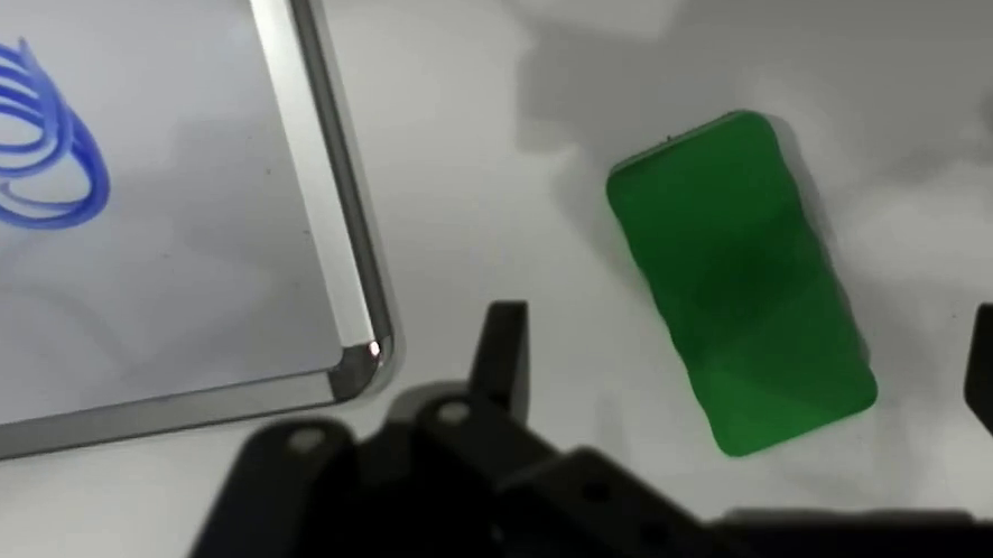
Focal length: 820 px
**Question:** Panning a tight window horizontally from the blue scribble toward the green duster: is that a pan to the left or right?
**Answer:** right

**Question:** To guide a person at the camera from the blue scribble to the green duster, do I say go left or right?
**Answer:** right

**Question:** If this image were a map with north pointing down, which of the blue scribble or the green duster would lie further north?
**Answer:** the green duster

